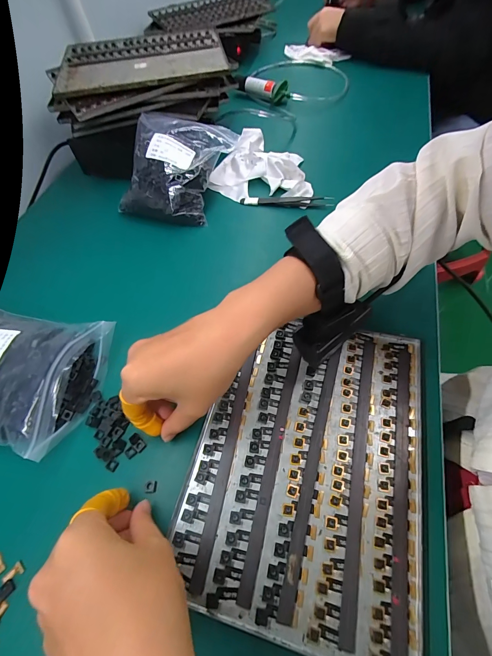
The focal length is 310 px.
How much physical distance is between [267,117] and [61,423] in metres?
0.521

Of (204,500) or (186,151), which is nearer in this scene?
(204,500)

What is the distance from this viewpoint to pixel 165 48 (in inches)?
19.34

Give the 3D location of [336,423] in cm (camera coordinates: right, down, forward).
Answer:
(8.0, 8.4, 27.3)

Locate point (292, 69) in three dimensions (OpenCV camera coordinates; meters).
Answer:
(0.103, -0.568, 0.680)

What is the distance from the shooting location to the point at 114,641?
142mm

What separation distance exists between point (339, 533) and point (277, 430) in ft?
0.286

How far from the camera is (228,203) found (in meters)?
0.450

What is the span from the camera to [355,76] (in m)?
0.606

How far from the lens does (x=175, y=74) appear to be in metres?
0.445

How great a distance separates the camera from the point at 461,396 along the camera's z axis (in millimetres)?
337

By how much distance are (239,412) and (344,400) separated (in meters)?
0.096

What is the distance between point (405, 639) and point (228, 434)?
177 millimetres

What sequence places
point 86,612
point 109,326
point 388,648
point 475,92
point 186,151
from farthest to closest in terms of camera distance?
point 475,92 → point 186,151 → point 109,326 → point 388,648 → point 86,612

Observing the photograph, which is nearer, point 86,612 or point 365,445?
point 86,612

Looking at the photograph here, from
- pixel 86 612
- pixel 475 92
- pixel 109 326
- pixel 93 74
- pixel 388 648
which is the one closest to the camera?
pixel 86 612

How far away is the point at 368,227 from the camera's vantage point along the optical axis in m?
0.233

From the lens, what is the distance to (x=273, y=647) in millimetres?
199

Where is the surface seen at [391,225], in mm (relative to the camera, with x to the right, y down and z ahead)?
(110, -77, 233)

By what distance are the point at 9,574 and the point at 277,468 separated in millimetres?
222

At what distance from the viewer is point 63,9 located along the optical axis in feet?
1.823

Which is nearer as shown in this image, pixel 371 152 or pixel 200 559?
pixel 200 559

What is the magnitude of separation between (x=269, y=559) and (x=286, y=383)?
0.138 meters
